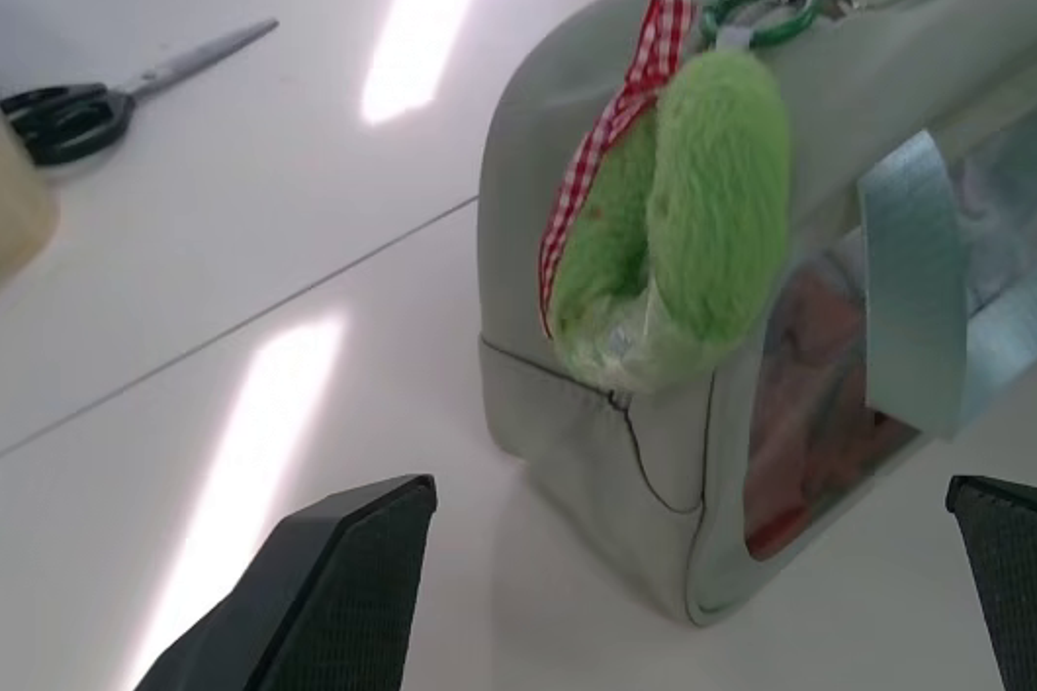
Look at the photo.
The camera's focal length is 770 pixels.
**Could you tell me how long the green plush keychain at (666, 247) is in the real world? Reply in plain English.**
I make the green plush keychain at (666, 247) about 7.0 cm.

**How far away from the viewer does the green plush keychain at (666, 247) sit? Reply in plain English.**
11.5 cm.

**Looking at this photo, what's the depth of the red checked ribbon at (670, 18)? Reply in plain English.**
13.4 cm or so.

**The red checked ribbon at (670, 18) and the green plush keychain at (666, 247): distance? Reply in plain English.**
~4.9 cm

